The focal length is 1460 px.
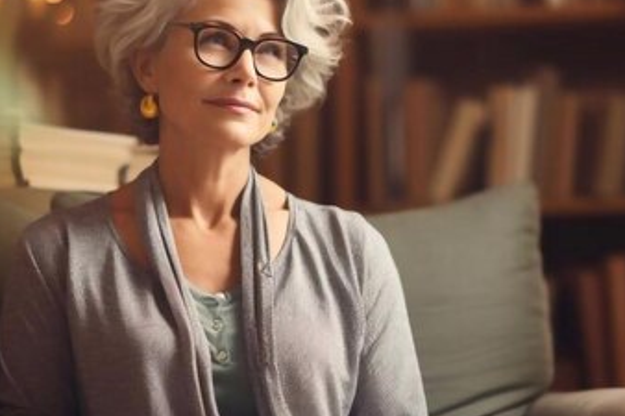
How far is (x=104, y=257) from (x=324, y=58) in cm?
40

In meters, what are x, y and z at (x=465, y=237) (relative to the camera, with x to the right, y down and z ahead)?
(0.22, 0.04, 2.12)

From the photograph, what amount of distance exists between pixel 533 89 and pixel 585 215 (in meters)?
0.35

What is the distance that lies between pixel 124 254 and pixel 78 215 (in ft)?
0.30

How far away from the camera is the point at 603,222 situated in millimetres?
3490

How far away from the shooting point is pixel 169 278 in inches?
71.0

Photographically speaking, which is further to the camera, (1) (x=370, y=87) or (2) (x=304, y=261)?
(1) (x=370, y=87)

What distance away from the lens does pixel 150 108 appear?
1954mm

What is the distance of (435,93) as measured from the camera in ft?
10.9

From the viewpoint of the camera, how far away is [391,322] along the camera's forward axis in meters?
1.91

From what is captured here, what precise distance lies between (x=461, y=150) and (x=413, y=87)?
18cm

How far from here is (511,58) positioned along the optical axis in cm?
354

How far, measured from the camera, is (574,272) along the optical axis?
3283mm

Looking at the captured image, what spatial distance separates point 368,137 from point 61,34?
771 millimetres

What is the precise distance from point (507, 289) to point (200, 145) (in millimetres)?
524

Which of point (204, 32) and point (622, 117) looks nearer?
point (204, 32)

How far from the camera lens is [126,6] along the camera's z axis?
190 centimetres

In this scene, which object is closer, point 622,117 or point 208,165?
point 208,165

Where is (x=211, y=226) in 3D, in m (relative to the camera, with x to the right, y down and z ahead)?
(-0.13, 0.02, 1.92)

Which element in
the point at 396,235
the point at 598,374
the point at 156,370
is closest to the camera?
the point at 156,370

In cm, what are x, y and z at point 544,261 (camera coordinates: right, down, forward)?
(56, 13, 351)

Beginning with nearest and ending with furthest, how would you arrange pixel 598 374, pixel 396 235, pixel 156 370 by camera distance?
pixel 156 370 < pixel 396 235 < pixel 598 374

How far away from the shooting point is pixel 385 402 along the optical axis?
1852 mm
